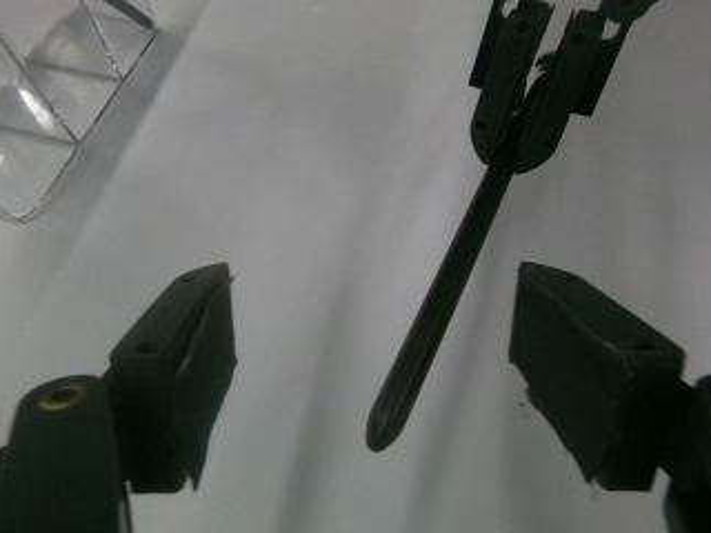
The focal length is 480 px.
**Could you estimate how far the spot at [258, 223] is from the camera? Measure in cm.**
19 centimetres.

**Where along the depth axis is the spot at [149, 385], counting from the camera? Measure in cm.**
6 centimetres.

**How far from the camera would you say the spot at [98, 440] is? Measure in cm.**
5 centimetres.

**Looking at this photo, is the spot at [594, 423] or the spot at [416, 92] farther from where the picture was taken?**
The spot at [416, 92].

